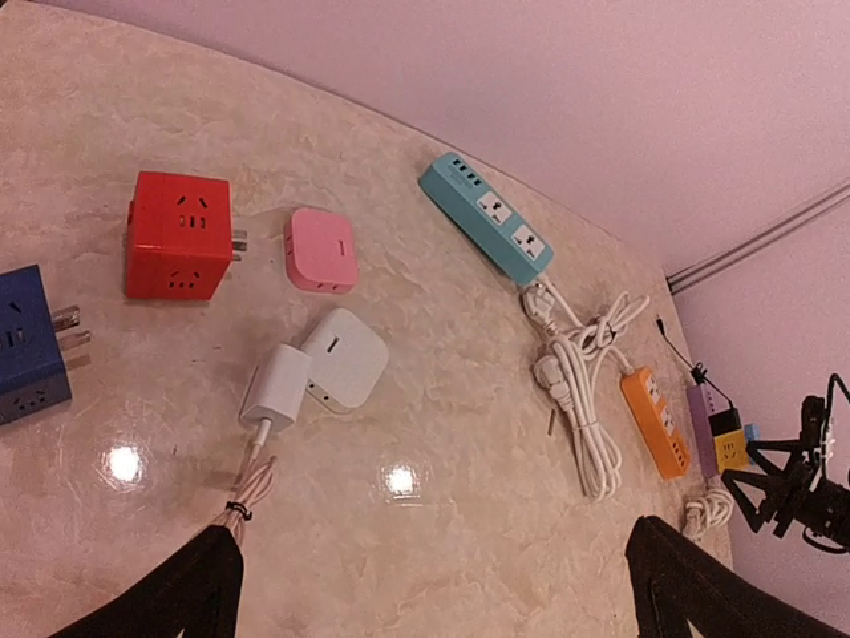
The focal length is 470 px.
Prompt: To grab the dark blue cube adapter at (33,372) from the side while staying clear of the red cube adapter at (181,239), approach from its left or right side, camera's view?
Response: left

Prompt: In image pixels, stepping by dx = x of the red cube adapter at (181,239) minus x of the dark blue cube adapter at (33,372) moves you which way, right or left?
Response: right

